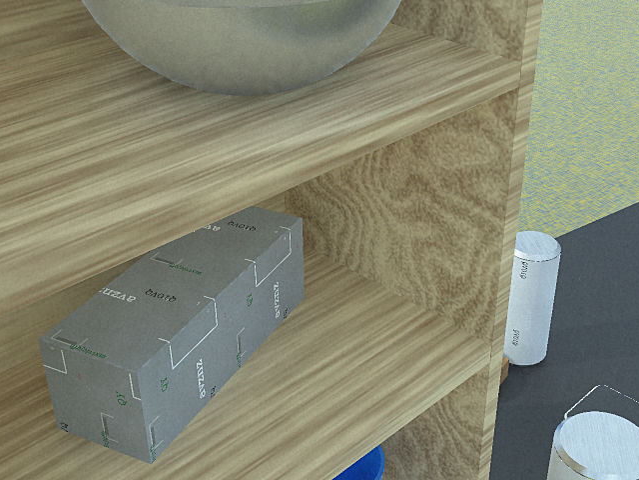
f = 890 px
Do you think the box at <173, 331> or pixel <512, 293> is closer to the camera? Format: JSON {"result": "box at <173, 331>"}
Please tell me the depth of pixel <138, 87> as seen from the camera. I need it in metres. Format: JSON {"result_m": 0.465}
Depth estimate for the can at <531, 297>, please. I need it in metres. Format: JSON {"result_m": 0.855}
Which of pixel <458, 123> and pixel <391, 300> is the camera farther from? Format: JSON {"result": "pixel <391, 300>"}
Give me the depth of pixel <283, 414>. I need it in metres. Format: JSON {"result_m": 0.541}
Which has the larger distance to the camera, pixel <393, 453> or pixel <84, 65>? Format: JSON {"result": "pixel <393, 453>"}
